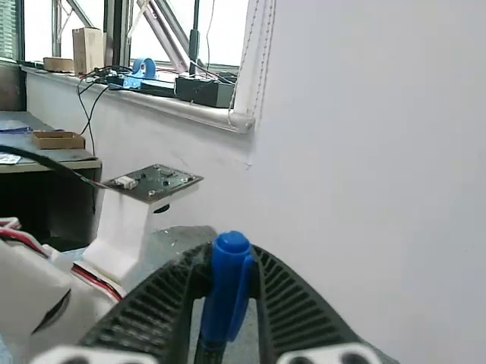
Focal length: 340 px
Of the point at (313, 38) and the blue pen at (228, 281), the shallower in depth is the blue pen at (228, 281).
Along the camera's viewing axis, the point at (55, 40) is 2213 mm out.
Looking at the point at (55, 299) and the point at (225, 114), the one further back is the point at (225, 114).
Of the point at (437, 242) and the point at (223, 83), the lower depth value goes to the point at (437, 242).
The camera depth at the point at (272, 214) is 668 mm.
The point at (223, 83) lies at a distance from the blue pen at (228, 281) of about 718 mm.
